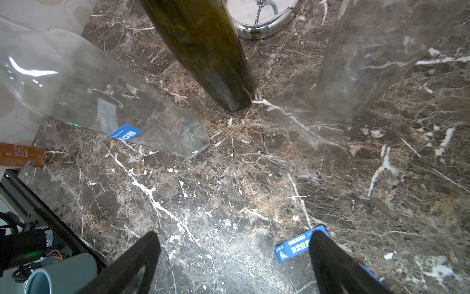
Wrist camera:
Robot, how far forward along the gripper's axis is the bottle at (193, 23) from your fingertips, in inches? 4.3 inches
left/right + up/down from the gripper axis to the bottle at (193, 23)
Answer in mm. Left 37 millimeters, then up 113 millimeters
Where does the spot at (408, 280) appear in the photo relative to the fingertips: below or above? Below
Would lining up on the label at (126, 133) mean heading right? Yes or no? No
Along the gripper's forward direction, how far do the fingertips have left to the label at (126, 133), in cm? 9.7 centimeters
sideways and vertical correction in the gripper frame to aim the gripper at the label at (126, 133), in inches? Left 4.5 inches, then up 0.9 inches
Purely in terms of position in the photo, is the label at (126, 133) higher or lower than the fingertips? Higher
